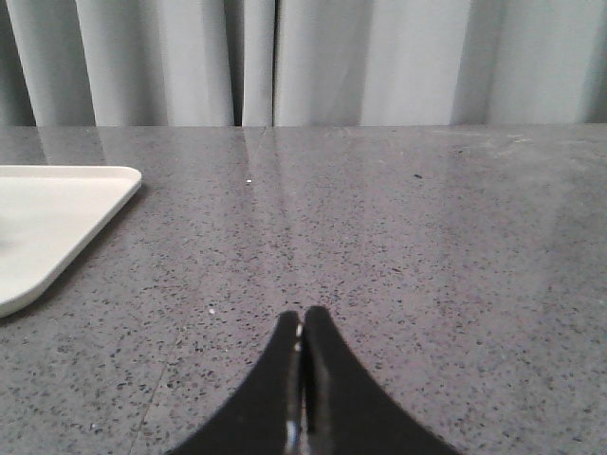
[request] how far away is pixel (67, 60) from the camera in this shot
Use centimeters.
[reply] It's roughly 63.7 centimeters from the lens.
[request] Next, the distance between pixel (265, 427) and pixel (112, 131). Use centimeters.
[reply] Roughly 60.9 centimeters.
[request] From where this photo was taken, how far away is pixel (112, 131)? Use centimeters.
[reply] I'd say 60.9 centimeters.
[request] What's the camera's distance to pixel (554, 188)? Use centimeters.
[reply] The camera is 41.6 centimeters from pixel (554, 188).
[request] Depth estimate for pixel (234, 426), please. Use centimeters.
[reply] Roughly 6.7 centimeters from the viewpoint.
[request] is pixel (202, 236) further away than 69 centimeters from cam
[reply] nope
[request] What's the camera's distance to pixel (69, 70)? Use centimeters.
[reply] I'd say 64.3 centimeters.
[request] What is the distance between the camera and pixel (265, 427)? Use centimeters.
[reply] 6.7 centimeters.
